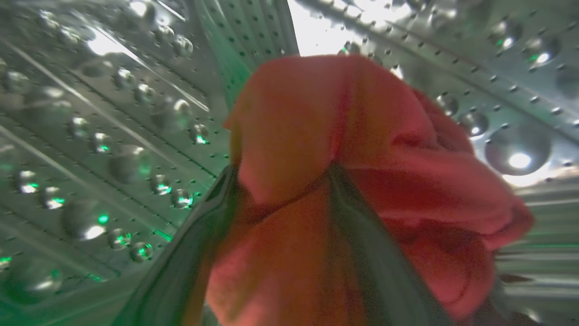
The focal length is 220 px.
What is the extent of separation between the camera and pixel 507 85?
0.239 metres

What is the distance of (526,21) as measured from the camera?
0.691ft

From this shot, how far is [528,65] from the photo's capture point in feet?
0.728

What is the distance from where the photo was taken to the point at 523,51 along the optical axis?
0.727ft
